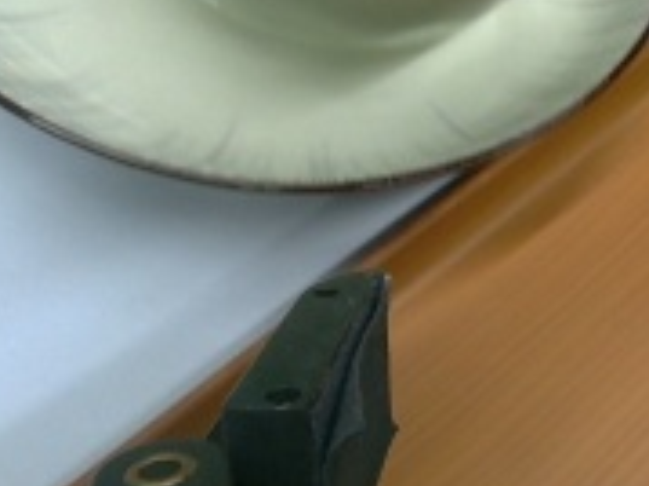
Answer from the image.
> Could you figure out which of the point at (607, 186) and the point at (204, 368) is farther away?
The point at (607, 186).
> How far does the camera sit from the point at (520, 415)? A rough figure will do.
20 cm.
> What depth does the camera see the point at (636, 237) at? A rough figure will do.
23 cm.
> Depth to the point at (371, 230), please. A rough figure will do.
22 cm.
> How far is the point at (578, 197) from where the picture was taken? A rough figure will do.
23 cm.
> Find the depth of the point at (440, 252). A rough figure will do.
22 cm.
